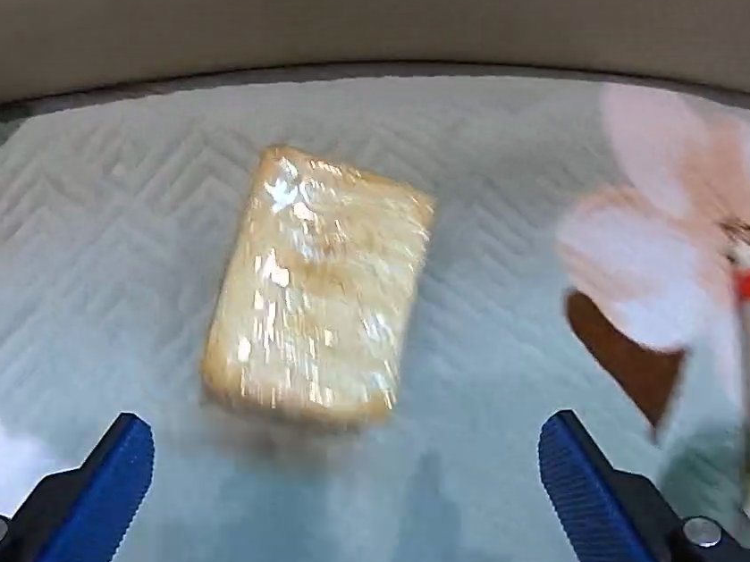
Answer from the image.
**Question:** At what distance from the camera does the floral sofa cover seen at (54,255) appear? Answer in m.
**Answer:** 0.178 meters

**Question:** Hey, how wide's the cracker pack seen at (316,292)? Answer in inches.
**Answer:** 2.1 inches

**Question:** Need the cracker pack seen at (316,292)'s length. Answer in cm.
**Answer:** 7.6 centimeters

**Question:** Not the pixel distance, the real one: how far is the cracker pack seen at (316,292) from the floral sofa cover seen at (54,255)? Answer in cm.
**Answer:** 9.9 centimeters

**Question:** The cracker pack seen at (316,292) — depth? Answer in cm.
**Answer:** 15.3 centimeters

